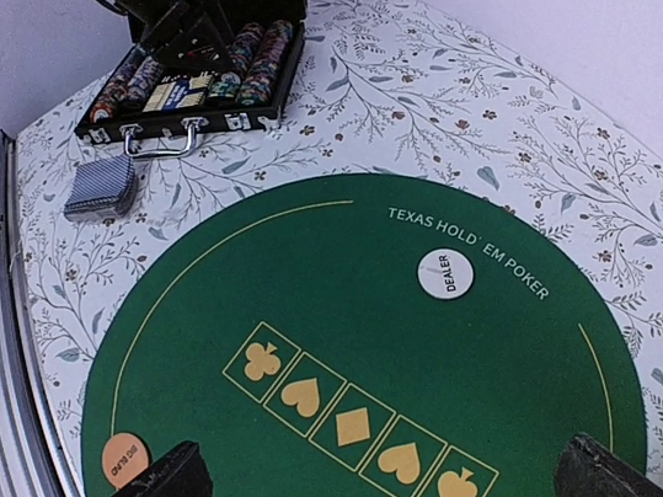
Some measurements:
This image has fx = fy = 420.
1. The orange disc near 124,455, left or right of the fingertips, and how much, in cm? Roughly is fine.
Left 21 cm.
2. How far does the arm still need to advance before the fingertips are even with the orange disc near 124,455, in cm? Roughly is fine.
12 cm.
